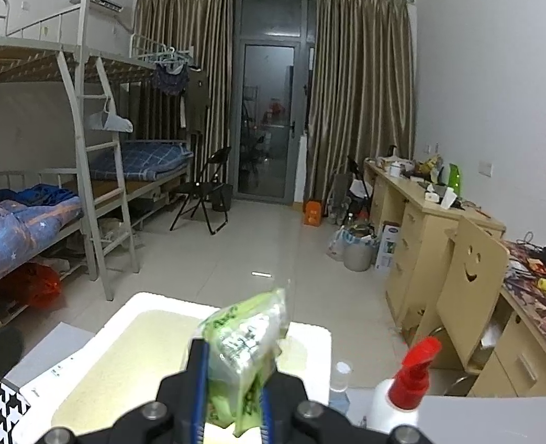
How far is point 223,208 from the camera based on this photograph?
3.304 m

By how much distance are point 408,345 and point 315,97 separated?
272.8cm

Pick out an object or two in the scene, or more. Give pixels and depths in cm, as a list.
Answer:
- green tissue pack [243,360]: 8.8 cm
- foam box [314,344]: 23.1 cm

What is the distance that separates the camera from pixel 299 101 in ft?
11.776

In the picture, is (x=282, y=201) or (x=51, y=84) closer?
(x=51, y=84)

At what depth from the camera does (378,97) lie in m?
3.301

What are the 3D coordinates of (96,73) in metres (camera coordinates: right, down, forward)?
(-1.290, -1.200, 2.013)

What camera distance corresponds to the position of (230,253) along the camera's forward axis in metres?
2.521

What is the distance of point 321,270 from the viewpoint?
239.6cm

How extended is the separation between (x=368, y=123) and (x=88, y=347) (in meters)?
3.651

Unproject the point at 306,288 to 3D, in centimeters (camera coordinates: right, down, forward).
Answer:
(23.0, 44.0, 212.7)

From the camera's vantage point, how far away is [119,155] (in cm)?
182.2

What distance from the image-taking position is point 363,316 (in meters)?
1.873

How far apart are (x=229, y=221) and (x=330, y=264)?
1.176 m

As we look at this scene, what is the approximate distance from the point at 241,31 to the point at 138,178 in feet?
7.255

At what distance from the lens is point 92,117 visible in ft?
5.528

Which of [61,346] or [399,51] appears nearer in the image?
[61,346]
